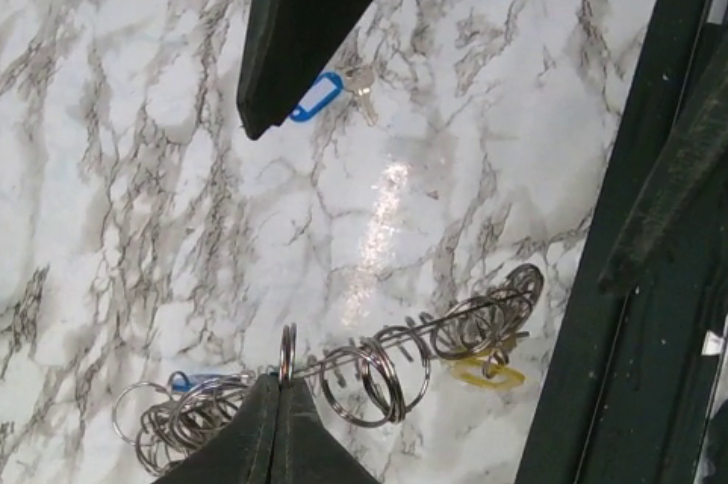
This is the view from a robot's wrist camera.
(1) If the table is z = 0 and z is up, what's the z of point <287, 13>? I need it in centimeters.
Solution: 30.5 cm.
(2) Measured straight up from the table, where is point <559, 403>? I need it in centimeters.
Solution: 0.0 cm.
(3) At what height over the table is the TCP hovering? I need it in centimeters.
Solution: 26.2 cm.
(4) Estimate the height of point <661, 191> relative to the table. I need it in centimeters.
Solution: 31.3 cm.
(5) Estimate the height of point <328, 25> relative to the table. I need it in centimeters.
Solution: 29.1 cm.
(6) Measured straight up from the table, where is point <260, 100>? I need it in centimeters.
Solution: 29.7 cm.
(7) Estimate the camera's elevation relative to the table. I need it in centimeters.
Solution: 40.9 cm.
